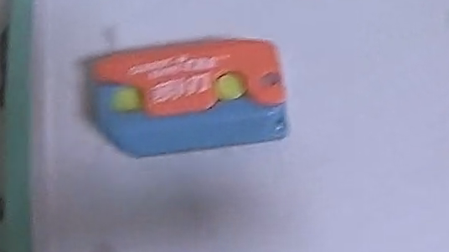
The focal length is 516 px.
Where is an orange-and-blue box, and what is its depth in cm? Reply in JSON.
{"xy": [191, 90], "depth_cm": 19.0}
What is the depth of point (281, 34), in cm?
22.2
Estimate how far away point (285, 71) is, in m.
0.215
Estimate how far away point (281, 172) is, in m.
0.199
